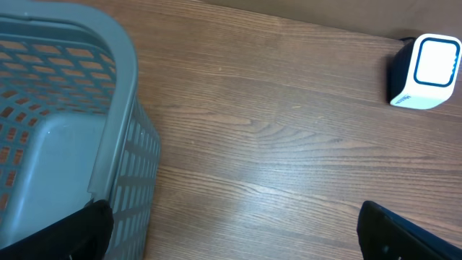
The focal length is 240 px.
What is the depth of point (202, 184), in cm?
44.3
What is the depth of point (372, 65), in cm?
51.1
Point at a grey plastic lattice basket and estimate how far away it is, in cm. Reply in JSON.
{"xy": [81, 147], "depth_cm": 44.3}
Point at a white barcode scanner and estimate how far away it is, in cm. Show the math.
Location: (424, 68)
Endpoints: (418, 108), (429, 34)
Span in the image = √((429 - 418)² + (108 - 34)²) = 75 px
True span ≈ 14.0 cm
Depth = focal length · true span / span in the image = 240 · 14.0 / 75 = 44.8 cm
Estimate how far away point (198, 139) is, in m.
0.463
